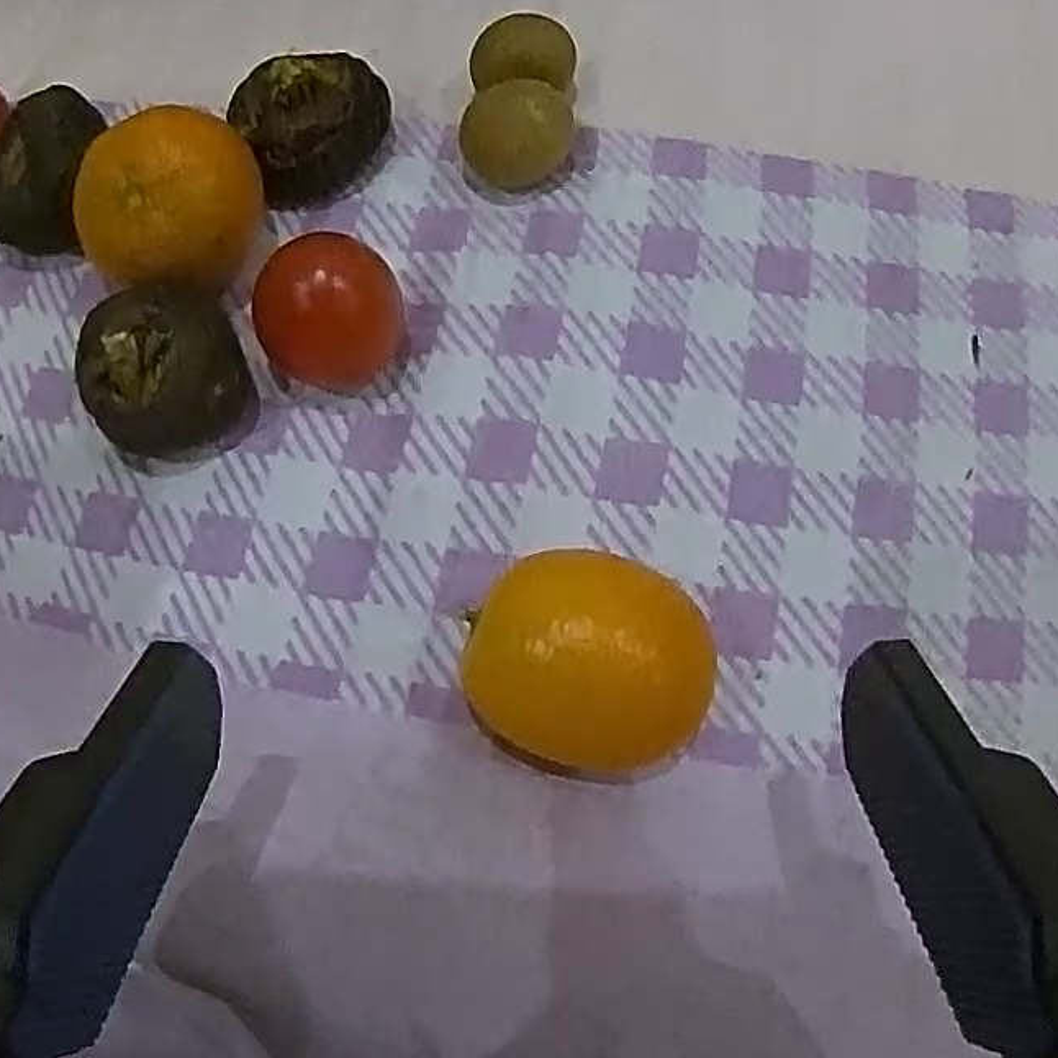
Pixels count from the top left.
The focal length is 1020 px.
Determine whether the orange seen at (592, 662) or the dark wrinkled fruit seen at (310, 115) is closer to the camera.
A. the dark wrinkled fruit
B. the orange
B.
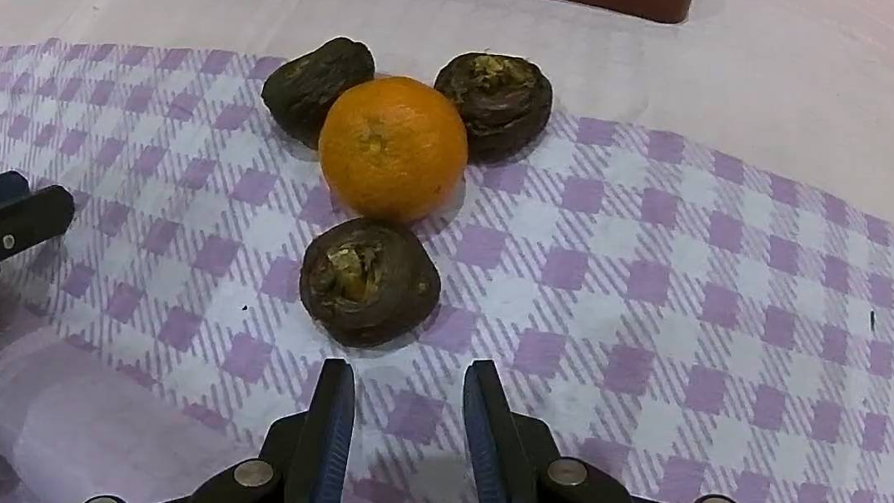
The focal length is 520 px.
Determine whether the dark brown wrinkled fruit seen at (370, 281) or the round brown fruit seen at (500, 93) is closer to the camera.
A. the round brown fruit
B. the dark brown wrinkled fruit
B.
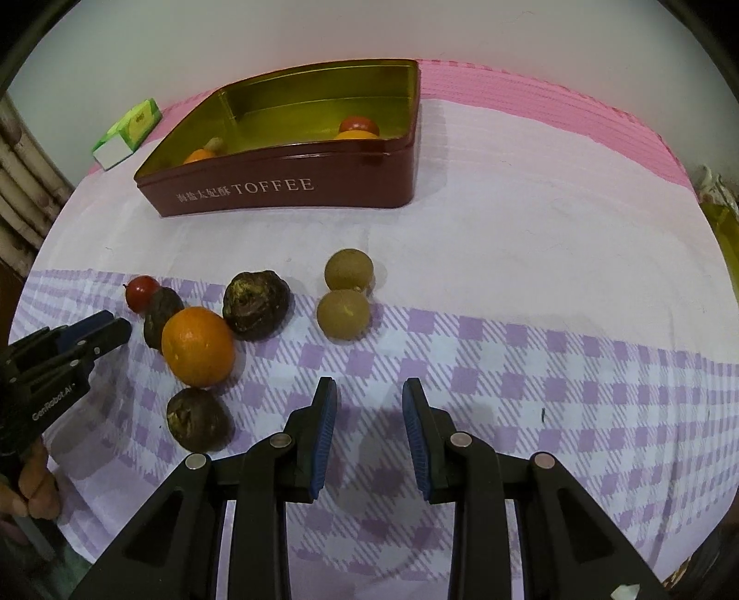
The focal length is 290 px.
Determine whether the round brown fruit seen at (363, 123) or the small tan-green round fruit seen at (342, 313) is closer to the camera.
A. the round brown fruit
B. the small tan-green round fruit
B.
